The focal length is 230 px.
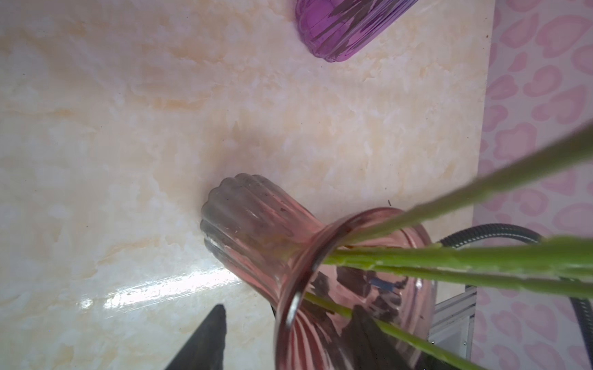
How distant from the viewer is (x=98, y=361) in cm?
23.0

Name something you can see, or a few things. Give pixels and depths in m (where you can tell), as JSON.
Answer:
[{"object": "green stem", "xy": [411, 337]}, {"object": "purple vase", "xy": [343, 20], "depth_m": 0.258}]

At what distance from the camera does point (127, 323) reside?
0.24 meters

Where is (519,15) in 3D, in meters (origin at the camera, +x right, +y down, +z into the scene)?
(0.505, -0.360, 0.550)

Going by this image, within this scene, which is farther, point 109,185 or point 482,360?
point 482,360

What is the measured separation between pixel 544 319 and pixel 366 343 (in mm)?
733

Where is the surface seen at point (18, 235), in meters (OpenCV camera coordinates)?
(-0.248, 0.042, 0.193)

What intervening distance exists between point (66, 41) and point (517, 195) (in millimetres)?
822

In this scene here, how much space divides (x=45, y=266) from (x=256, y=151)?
0.23m

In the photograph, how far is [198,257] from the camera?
271 mm

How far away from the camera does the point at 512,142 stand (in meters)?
0.57

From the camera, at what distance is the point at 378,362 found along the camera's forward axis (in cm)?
6.9

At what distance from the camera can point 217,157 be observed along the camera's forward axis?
272mm

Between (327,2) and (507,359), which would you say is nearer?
(327,2)

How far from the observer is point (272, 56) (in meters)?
0.29

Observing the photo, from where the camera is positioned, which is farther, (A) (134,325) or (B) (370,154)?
(B) (370,154)

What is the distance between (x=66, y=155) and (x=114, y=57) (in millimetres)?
98

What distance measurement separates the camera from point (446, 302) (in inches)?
22.14
